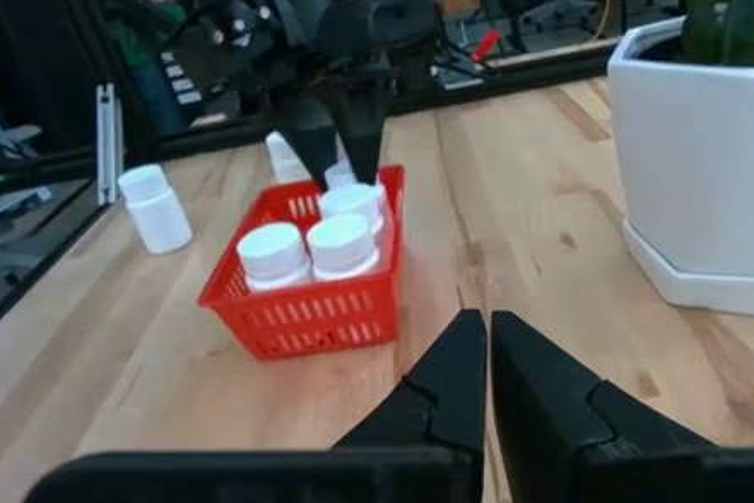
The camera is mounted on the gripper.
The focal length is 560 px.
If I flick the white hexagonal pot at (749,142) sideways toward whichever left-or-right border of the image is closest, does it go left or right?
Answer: right
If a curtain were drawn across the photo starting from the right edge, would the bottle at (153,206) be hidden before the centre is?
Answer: no
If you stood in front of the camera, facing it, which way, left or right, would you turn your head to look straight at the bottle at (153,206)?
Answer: right
